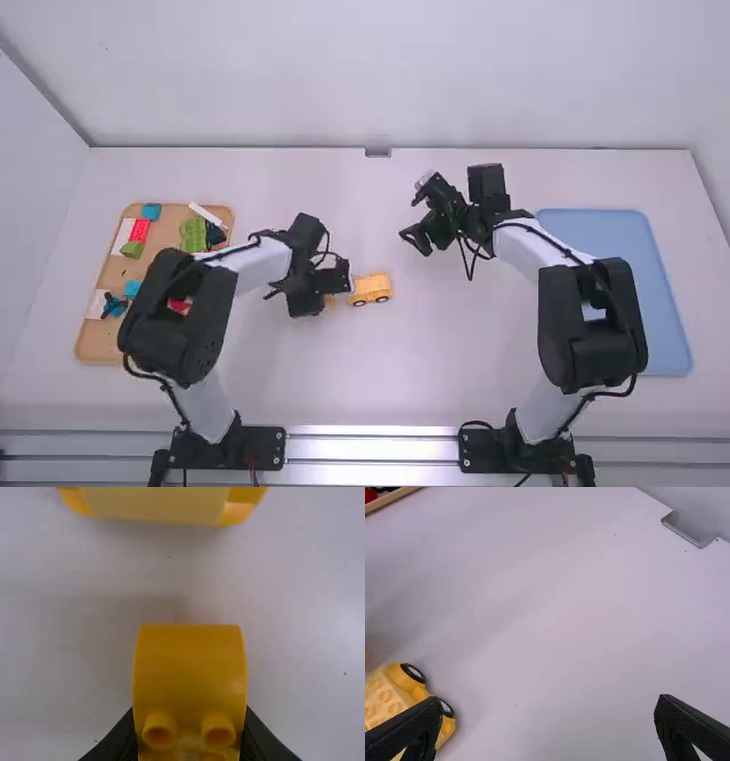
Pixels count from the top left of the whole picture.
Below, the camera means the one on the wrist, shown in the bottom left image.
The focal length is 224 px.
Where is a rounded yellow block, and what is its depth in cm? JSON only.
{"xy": [189, 670], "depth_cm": 6.5}
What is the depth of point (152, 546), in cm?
8.2
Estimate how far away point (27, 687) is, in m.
0.098
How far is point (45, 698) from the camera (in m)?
0.100
